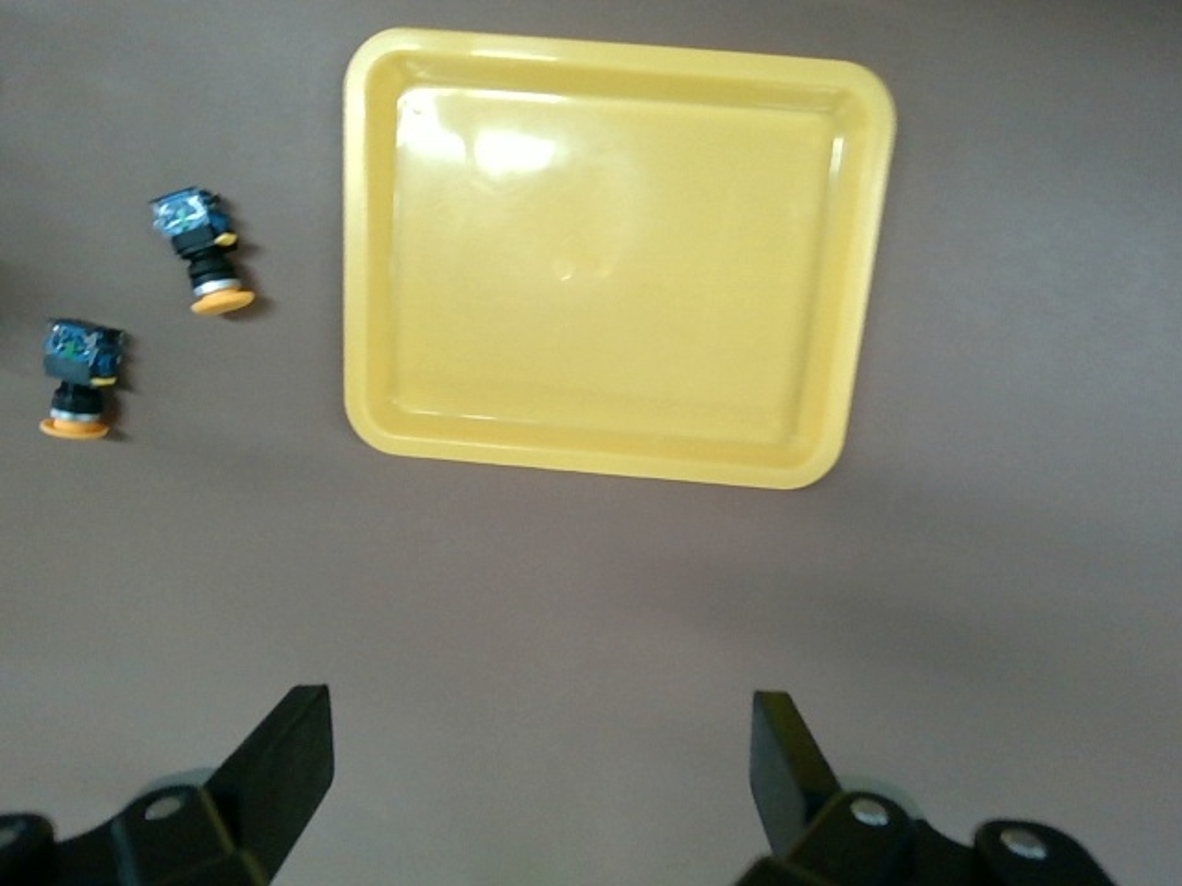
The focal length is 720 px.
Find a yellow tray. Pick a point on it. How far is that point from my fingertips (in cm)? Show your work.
Where the fingertips would meet: pixel (548, 705), depth ≈ 16.4 cm
Yellow tray: pixel (601, 261), depth ≈ 48.0 cm
Ahead = object depth − fingertip depth = 48.0 − 16.4 = 31.6 cm
Right of the fingertips ≈ 1.4 cm
Down from the fingertips ≈ -18.4 cm
Straight-line distance = √(ahead² + right² + down²) = √(31.6² + 1.4² + (-18.4)²) = 36.6 cm
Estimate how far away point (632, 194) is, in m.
0.469
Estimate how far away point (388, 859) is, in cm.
59.9
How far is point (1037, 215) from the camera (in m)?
0.459
